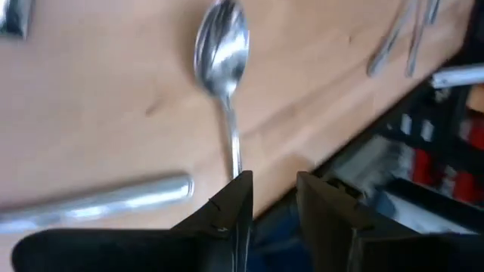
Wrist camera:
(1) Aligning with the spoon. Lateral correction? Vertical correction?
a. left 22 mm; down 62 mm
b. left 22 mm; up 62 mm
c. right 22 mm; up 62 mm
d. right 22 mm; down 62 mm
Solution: b
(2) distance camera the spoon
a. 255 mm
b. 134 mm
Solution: b
